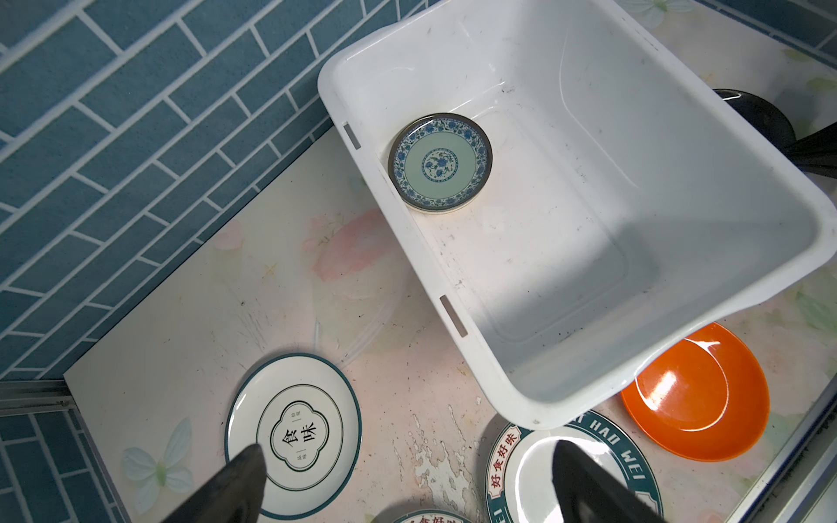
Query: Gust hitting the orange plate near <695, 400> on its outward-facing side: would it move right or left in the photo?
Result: left
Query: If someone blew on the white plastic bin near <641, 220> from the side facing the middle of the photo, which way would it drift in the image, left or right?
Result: right
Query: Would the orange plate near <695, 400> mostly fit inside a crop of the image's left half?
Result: no
